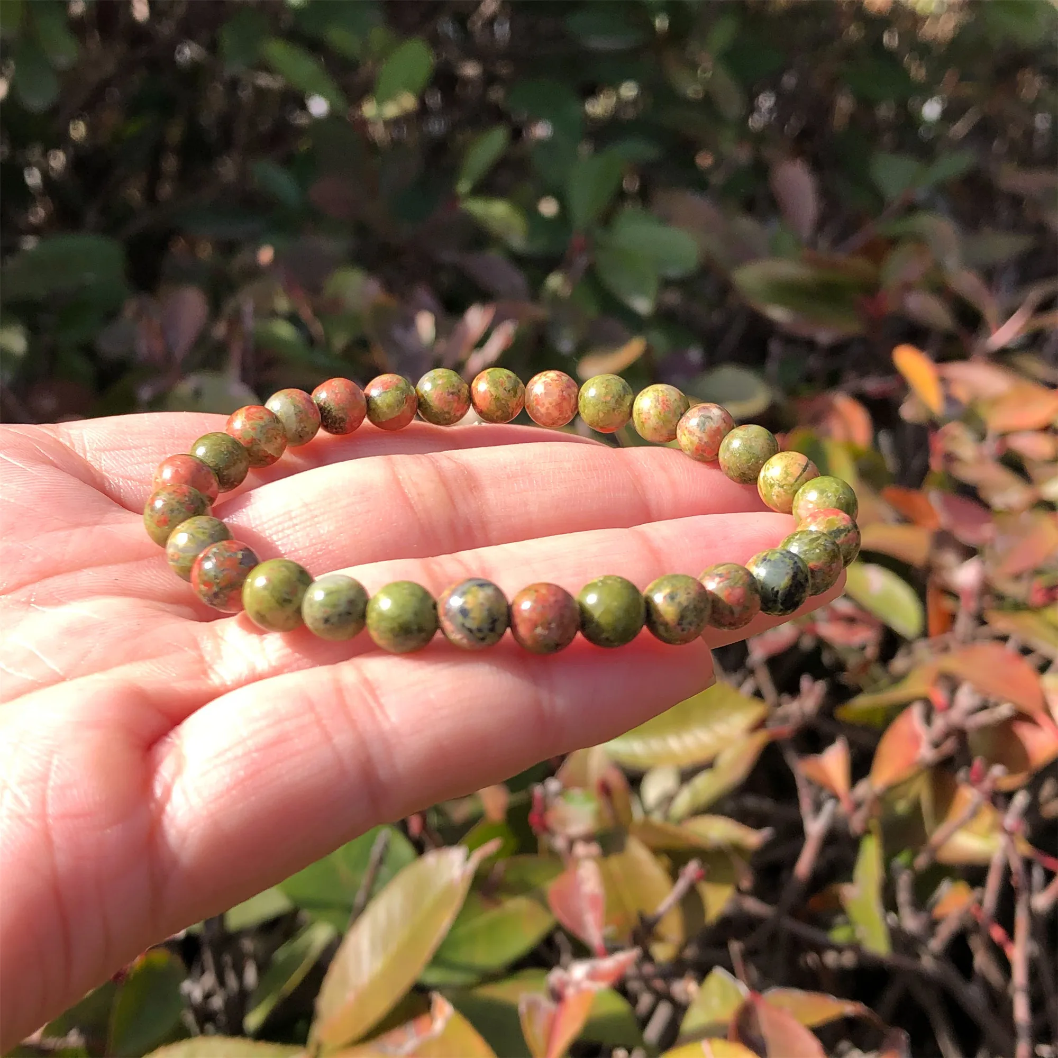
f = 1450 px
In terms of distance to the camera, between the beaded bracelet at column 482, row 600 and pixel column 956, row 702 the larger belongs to pixel column 956, row 702.
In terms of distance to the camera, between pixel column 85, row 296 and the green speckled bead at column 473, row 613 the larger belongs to pixel column 85, row 296.
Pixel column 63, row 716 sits 11cm from the camera.
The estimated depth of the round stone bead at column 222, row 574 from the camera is 13cm.
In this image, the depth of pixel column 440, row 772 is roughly 11cm.
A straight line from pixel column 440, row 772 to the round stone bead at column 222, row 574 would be 3cm long.
